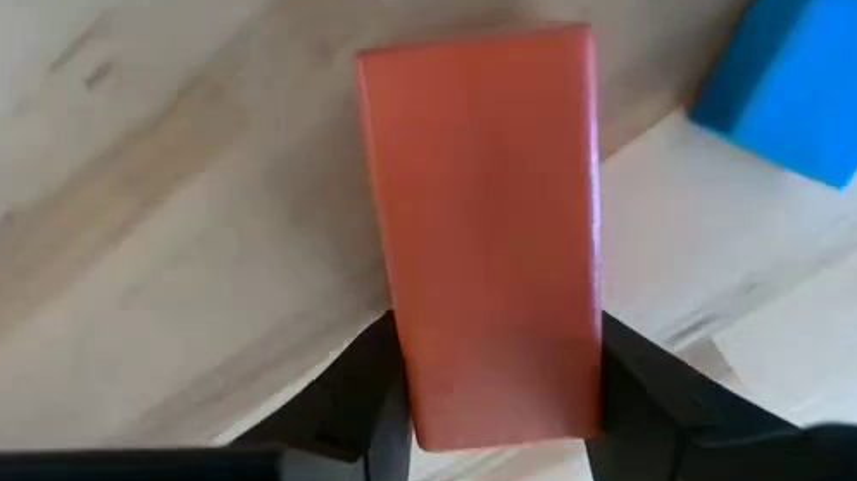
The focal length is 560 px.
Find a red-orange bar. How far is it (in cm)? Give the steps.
Position in the image: (481, 226)
Opposite edges: (383, 251), (601, 230)
Span in pixels = sqrt((601 - 383)**2 + (251 - 230)**2) = 219 px
True span ~ 3.1 cm
Depth = focal length * true span / span in pixels = 560 * 3.1 / 219 = 7.9 cm
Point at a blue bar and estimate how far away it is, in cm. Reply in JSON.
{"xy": [831, 52], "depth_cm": 8.2}
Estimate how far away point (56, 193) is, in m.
0.10
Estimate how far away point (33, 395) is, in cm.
11.8
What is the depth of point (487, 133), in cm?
7.2
